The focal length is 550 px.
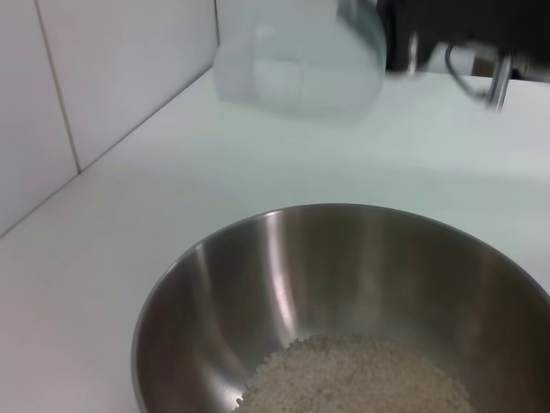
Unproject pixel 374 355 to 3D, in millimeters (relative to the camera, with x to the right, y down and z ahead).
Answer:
(68, 102, 379)

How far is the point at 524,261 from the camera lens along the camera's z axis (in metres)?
0.466

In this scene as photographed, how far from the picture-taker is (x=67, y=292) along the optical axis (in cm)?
45.0

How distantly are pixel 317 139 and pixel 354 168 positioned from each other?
0.082m

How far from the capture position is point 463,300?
0.356 meters

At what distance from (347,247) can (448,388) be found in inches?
4.30

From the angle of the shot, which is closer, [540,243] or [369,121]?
[540,243]

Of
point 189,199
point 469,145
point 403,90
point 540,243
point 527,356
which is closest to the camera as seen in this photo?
point 527,356

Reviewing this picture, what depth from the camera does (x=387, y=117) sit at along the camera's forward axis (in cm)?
71.1

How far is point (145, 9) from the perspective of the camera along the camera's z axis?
0.686m

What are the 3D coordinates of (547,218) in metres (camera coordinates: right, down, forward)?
(0.253, 0.011, 0.518)

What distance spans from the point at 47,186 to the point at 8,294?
5.82 inches

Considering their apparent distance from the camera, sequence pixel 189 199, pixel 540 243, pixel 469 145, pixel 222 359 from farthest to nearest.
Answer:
1. pixel 469 145
2. pixel 189 199
3. pixel 540 243
4. pixel 222 359

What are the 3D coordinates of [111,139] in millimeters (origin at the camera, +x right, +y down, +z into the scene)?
(-194, -79, 658)

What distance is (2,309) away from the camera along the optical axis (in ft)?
1.431

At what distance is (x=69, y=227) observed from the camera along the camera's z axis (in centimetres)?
52.5

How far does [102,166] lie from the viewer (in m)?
0.623

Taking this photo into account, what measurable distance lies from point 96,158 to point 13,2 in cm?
19.5

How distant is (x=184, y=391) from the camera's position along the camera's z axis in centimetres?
31.6

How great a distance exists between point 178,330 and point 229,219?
215 millimetres

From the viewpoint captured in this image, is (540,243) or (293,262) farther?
(540,243)

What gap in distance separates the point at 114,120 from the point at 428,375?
0.464 meters

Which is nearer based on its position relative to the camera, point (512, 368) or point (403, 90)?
point (512, 368)
